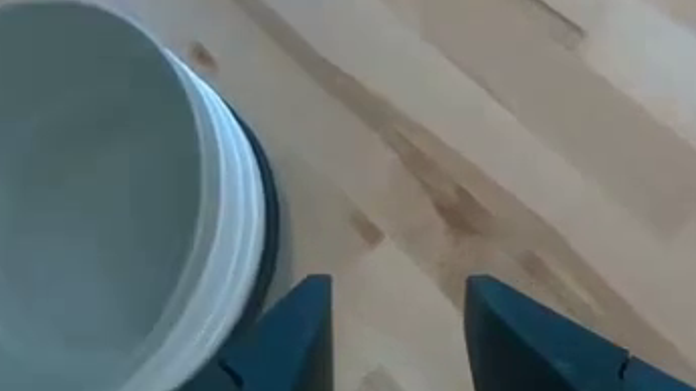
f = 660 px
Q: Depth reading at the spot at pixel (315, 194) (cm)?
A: Approximately 34.8 cm
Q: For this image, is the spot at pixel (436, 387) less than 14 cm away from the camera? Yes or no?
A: No
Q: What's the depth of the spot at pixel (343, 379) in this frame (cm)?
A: Approximately 32.0 cm
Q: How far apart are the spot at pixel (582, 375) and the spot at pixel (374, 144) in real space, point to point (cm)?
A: Approximately 28.0 cm
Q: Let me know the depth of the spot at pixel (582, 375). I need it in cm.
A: Approximately 7.1 cm
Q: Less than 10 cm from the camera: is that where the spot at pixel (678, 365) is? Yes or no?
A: No
